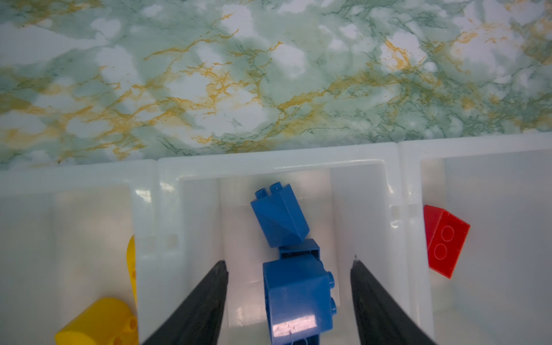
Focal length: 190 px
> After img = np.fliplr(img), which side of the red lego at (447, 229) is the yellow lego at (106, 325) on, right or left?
Right.
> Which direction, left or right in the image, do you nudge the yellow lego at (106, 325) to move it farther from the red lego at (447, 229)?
Left.
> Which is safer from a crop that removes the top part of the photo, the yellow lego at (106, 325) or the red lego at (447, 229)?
The yellow lego.
